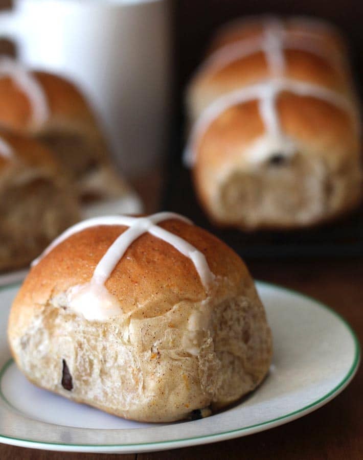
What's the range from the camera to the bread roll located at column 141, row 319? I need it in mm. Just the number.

339

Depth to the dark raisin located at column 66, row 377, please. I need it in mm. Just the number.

353

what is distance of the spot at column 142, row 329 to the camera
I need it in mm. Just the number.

339

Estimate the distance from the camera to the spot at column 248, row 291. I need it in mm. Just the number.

365

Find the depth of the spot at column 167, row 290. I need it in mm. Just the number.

342

